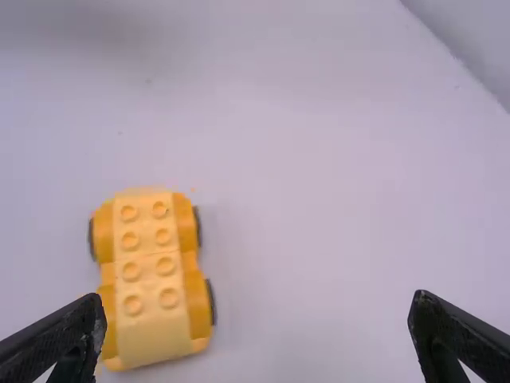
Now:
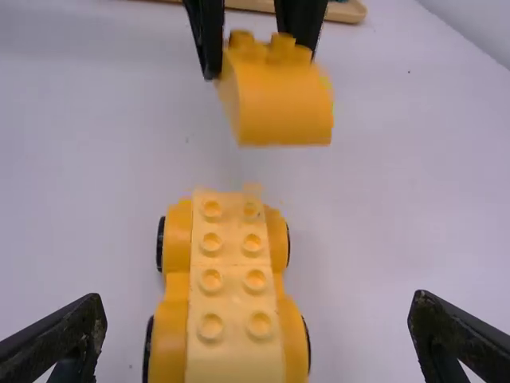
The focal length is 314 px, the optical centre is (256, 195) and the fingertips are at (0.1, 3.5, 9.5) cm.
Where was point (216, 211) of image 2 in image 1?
[132, 214]
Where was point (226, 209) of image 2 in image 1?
[140, 211]
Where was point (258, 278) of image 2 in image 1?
[167, 262]
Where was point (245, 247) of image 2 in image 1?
[156, 240]
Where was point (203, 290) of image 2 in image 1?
[125, 279]
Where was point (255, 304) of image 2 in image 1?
[165, 283]
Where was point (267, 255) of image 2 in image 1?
[175, 242]
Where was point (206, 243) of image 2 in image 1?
[125, 241]
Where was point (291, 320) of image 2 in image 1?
[195, 287]
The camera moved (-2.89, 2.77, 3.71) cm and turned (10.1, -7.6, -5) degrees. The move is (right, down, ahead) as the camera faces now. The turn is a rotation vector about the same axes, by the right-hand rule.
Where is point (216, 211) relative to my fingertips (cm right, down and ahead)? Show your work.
Same point in image 1: (132, 214)
Lens distortion: small
With the camera's turn undone = (132, 214) rotated by (-10.1, 7.6, 5) degrees = (172, 260)
Shift in y = 260 − 211 = 49 px
Pixels from centre = 260 − 195 = 65 px
Depth = (focal length × move down − pixels from centre × move ahead) / shift = (314 × 2.77 − 65 × 3.71) / 49 = (869.78 − 241.15) / 49 = 628.63 / 49 = 12.8 cm
Right of the camera = (x − centre x) × depth / focal length = (216 − 256) × 12.8 / 314 = -1.6 cm
Down from the camera = (y − centre y) × depth / focal length = (211 − 195) × 12.8 / 314 = 0.7 cm
Offset = (right, down, depth) − fingertips = (-1.6, 0.7, 12.8) − (0.1, 3.5, 9.5) = (-1.7, -2.8, 3.3) cm
Would closing now pinch that exact spot? no
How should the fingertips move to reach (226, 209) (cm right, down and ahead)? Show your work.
Same point in image 1: (140, 211)
Lens distortion: small
With the camera's turn undone = (140, 211) rotated by (-10.1, 7.6, 5) degrees = (180, 257)
Shift in y = 257 − 209 = 48 px
Pixels from centre = 257 − 195 = 62 px
Depth = (focal length × move down − pixels from centre × move ahead) / shift = (314 × 2.77 − 62 × 3.71) / 48 = (869.78 − 230.02) / 48 = 639.76 / 48 = 13.3 cm
Right of the camera = (x − centre x) × depth / focal length = (226 − 256) × 13.3 / 314 = -1.3 cm
Down from the camera = (y − centre y) × depth / focal length = (209 − 195) × 13.3 / 314 = 0.6 cm
Offset = (right, down, depth) − fingertips = (-1.3, 0.6, 13.3) − (0.1, 3.5, 9.5) = (-1.4, -2.9, 3.8) cm
Would closing now pinch that exact spot? no
